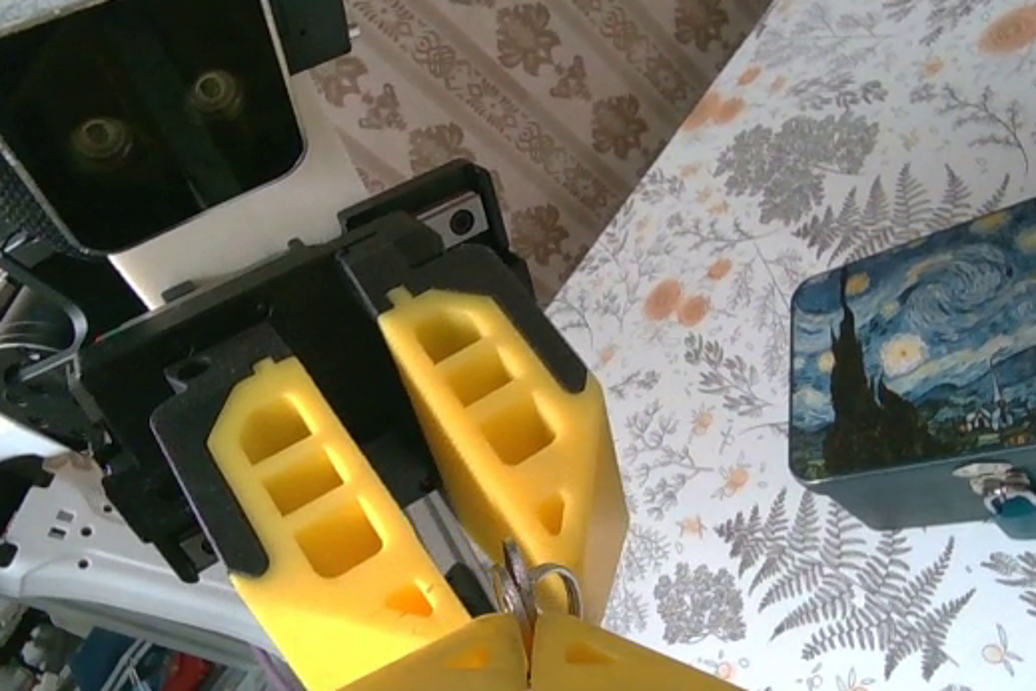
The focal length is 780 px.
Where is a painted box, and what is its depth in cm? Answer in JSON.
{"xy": [931, 362], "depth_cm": 36.5}
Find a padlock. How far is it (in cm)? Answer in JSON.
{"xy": [1025, 512], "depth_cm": 35.3}
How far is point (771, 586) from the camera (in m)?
0.455
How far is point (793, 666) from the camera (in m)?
0.421
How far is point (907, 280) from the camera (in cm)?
39.6
